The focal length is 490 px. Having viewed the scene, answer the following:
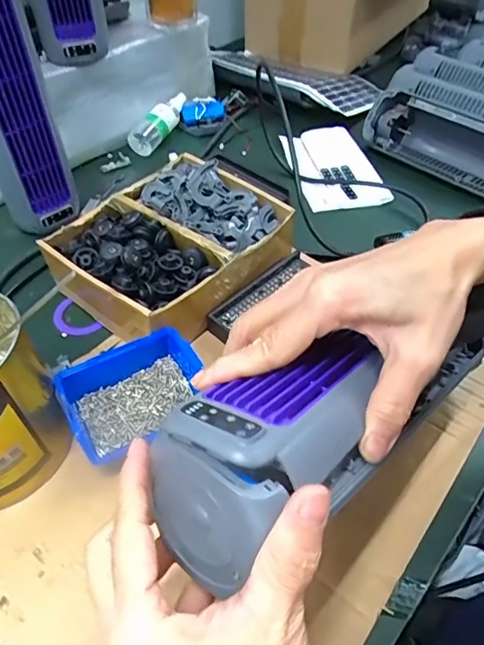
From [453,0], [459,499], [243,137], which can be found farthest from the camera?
[453,0]

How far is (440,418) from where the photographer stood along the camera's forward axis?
1.396 ft

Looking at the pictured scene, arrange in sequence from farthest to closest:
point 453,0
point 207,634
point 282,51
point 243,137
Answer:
point 453,0 > point 282,51 > point 243,137 > point 207,634

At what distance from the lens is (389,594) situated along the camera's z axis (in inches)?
13.37

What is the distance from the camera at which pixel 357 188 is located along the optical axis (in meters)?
0.653

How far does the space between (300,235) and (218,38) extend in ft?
2.213

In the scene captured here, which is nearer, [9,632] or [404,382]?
[404,382]

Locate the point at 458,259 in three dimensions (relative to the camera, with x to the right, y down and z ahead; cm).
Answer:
(11.2, -3.3, 25.6)

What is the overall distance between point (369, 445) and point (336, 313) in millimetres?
70

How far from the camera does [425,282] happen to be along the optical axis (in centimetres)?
24.7

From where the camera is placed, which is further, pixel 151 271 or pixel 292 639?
pixel 151 271

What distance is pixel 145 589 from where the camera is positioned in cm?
19.3

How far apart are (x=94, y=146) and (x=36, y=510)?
1.731 feet

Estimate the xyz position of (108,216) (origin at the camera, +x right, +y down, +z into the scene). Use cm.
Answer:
(-14.2, -11.3, 52.4)

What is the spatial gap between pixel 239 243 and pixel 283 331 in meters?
0.255

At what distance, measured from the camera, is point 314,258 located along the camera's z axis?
56.9 cm

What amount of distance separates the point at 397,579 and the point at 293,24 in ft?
3.039

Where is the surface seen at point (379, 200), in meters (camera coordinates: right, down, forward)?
(0.180, -0.161, 0.647)

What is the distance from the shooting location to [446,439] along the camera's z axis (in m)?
0.415

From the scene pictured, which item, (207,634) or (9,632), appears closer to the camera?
(207,634)

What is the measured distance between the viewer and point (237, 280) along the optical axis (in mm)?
519

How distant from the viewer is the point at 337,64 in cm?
92.7

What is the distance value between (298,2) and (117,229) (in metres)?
0.646
